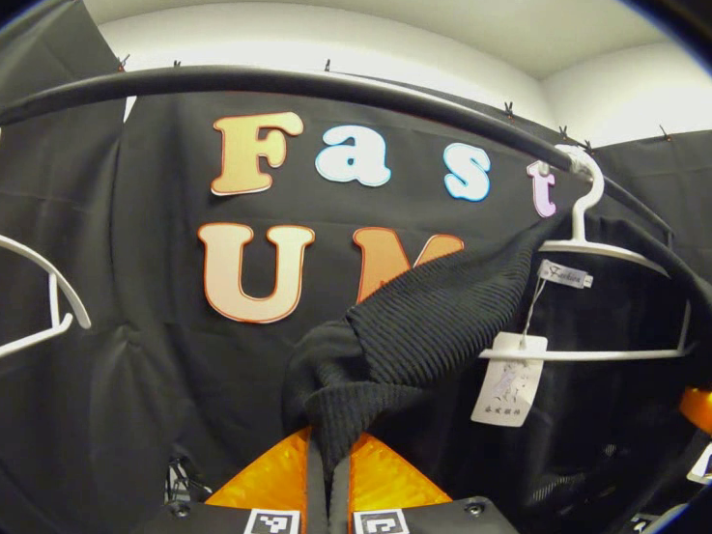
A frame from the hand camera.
For this photo, is the spot at [564, 407] or the spot at [455, 310] closer to the camera?
Answer: the spot at [455, 310]
Compute the depth of the spot at [431, 79] in camera coordinates. Give it in metres.
Answer: 1.048 m
distance camera the spot at [90, 235]
Give it in metres.
Answer: 0.563 m
how far away is the spot at [555, 310] from the camera in this shot
Give it in metres.
Answer: 0.219 m
Camera-to-spot at [280, 252] range in metres?
Answer: 0.812 m
